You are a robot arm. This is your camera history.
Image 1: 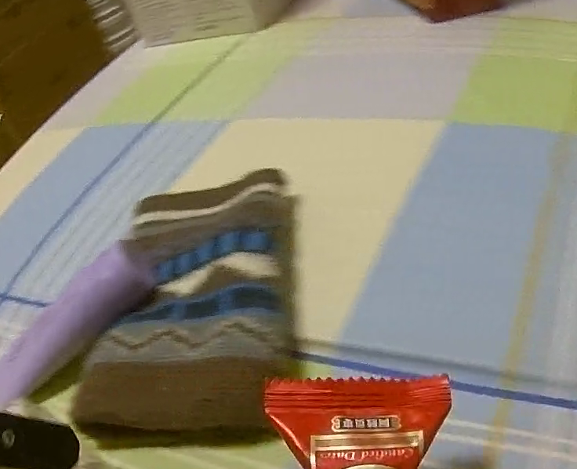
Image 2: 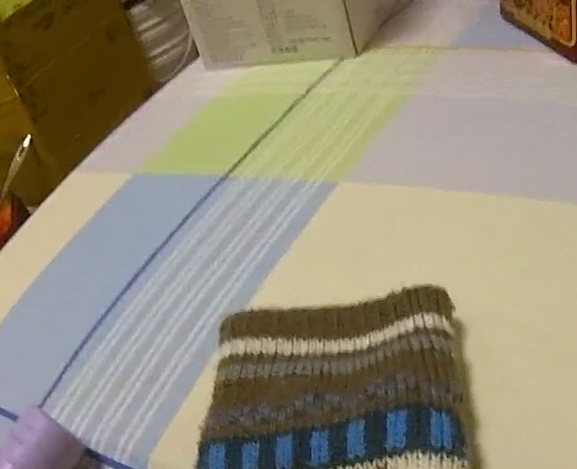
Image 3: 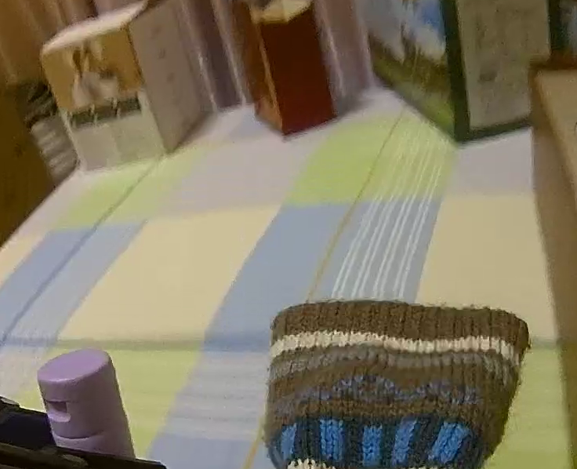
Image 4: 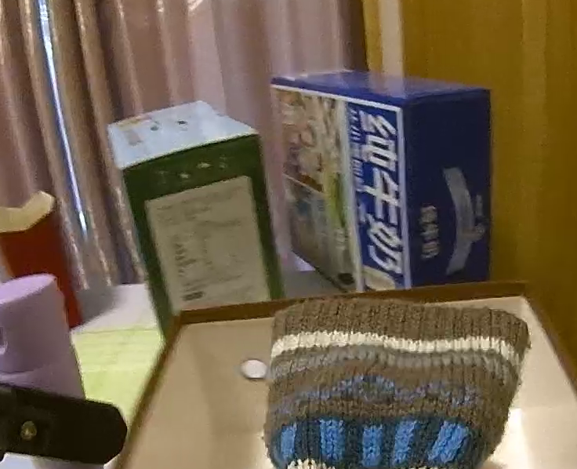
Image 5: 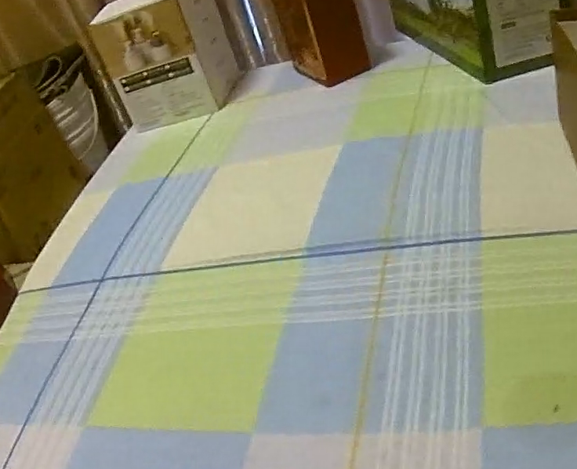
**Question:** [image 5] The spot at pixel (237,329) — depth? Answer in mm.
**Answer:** 446 mm

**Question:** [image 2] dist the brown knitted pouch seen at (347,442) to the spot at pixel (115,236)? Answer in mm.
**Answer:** 210 mm

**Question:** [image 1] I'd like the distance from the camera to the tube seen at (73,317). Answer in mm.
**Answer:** 251 mm

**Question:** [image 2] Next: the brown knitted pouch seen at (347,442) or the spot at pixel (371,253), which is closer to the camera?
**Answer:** the brown knitted pouch seen at (347,442)

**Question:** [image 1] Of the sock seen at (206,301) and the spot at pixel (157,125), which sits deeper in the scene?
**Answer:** the spot at pixel (157,125)

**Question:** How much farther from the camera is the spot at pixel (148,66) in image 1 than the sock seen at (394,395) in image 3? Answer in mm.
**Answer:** 397 mm

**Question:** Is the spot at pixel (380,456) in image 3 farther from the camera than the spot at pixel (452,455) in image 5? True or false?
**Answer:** false

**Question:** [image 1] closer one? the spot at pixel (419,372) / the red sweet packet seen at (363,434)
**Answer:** the red sweet packet seen at (363,434)

